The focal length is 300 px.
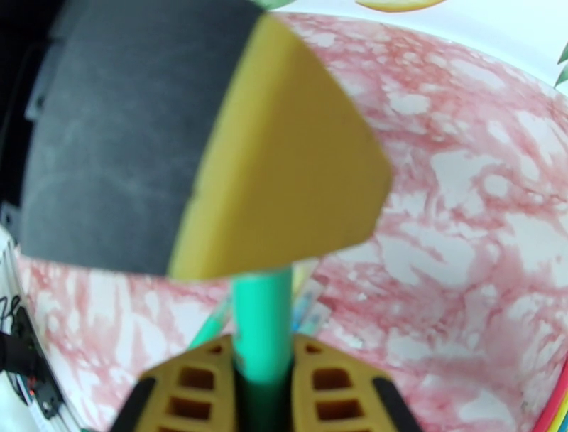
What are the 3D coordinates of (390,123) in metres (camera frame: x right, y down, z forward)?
(0.128, -0.085, 0.284)

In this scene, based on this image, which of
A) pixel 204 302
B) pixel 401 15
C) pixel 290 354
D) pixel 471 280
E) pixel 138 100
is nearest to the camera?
pixel 138 100

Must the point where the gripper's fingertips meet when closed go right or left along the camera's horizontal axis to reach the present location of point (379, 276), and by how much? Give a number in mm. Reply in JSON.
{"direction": "right", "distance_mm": 86}

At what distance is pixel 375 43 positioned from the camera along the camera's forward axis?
35.5 cm

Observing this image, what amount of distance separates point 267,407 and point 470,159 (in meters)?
0.28

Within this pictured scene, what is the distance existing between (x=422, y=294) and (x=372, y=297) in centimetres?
4.1

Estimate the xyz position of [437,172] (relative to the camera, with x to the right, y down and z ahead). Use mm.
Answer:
(158, -30, 243)

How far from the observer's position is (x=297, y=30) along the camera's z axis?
16.80 inches

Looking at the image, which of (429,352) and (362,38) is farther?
(362,38)

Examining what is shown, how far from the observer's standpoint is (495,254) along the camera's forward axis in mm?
189

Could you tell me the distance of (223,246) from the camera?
1.30 inches

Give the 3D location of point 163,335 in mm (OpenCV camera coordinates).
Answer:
(-100, 124, 249)

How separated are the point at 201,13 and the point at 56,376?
438 millimetres

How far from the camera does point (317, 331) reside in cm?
21.0

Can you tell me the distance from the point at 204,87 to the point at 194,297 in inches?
10.10

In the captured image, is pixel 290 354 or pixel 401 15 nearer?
pixel 290 354

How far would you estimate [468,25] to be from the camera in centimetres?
29.4

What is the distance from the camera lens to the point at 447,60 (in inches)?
11.92

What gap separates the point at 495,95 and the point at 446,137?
0.377 feet

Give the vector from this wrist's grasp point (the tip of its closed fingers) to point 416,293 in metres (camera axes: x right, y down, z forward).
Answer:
(0.113, 0.020, 0.112)

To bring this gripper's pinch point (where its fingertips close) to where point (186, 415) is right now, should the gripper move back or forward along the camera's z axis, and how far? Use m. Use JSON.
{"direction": "back", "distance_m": 0.030}

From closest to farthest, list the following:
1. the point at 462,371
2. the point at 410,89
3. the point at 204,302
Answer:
the point at 462,371 → the point at 204,302 → the point at 410,89

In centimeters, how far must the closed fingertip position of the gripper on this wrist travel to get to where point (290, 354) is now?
2.6

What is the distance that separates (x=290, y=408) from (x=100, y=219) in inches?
2.71

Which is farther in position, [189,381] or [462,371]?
[462,371]

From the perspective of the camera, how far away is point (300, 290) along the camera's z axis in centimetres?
22.4

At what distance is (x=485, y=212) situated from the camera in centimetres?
20.8
